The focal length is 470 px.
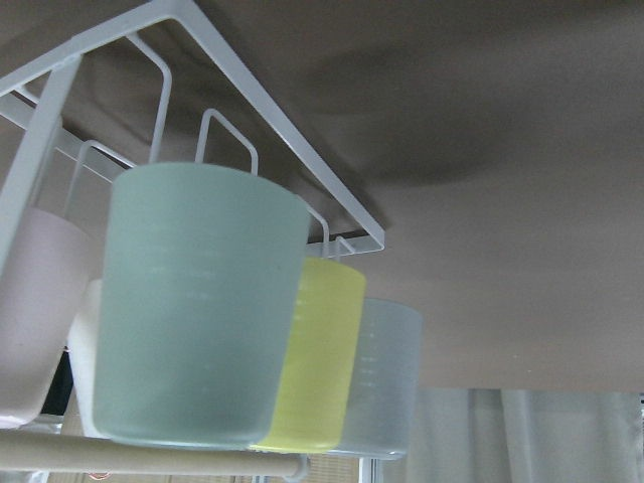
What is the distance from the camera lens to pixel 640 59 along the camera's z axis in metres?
0.20

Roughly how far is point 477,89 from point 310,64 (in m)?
0.08

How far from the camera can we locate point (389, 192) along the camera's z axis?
308mm

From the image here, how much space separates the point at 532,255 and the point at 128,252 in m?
0.32

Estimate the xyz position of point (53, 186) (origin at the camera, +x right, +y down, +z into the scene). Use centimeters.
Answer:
(-19.1, -4.1, 33.3)

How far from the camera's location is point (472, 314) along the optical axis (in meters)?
0.52

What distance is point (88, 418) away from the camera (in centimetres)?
24.1

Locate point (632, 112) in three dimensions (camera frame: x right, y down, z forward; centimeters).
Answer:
(14.9, -6.4, 22.4)

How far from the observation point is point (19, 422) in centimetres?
18.4

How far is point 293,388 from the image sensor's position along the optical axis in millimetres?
200

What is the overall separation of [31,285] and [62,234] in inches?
0.98

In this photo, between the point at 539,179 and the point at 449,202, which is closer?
the point at 539,179

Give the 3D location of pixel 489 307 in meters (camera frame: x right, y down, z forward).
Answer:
(0.177, 0.067, 0.496)

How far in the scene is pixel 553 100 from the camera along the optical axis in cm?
22.2

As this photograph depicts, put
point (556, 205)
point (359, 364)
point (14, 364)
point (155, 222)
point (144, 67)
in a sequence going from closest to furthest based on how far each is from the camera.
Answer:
point (155, 222)
point (14, 364)
point (144, 67)
point (359, 364)
point (556, 205)

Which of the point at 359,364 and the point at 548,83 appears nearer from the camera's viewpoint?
the point at 548,83

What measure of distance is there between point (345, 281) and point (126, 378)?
0.11m

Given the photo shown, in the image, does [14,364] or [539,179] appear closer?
[14,364]

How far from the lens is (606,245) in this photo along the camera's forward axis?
348 millimetres

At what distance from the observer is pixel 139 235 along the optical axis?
145 mm

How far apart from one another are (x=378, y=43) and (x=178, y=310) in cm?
14.0

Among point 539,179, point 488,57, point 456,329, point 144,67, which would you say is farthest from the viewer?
point 456,329

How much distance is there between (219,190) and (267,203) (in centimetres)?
1.6
